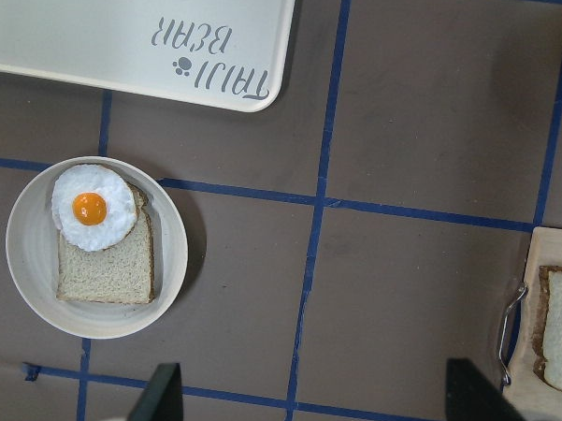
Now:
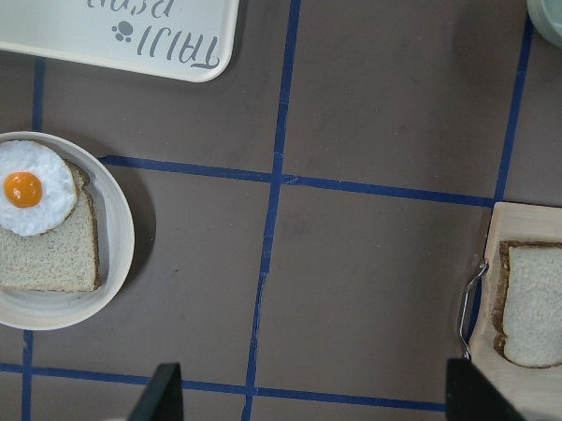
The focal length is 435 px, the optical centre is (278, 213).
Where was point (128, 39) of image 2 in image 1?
[187, 73]
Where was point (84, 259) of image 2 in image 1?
[141, 274]
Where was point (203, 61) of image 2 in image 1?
[254, 92]
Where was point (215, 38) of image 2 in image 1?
[266, 72]
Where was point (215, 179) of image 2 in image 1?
[262, 201]
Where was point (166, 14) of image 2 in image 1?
[222, 51]
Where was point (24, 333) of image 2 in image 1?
[83, 341]
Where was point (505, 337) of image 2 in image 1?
[545, 361]
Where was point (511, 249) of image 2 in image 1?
[550, 273]
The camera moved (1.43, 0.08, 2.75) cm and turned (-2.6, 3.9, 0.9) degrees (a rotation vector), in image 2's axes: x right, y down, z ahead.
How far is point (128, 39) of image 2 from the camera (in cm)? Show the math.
Same point in image 1: (187, 73)
Lens distortion: small
With the camera's turn undone = (187, 73) rotated by (2.6, -3.9, -0.9) degrees = (151, 50)
Parallax in x = 151 - 128 = 23 px
Pixels from centre = 151 - 278 = -127 px
Depth = (focal length * move right - pixels from centre * move ahead) / parallax = (435 * 1.43 - (-127) * 2.75) / 23 = (622.05 - (-349.25)) / 23 = 971.3 / 23 = 42.2 cm
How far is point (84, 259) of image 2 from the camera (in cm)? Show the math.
Same point in image 1: (141, 274)
Lens distortion: small
With the camera's turn undone = (141, 274) rotated by (2.6, -3.9, -0.9) degrees = (109, 258)
Parallax in x = 109 - 84 = 25 px
Pixels from centre = 109 - 278 = -169 px
Depth = (focal length * move right - pixels from centre * move ahead) / parallax = (435 * 1.43 - (-169) * 2.75) / 25 = (622.05 - (-464.75)) / 25 = 1086.8 / 25 = 43.5 cm
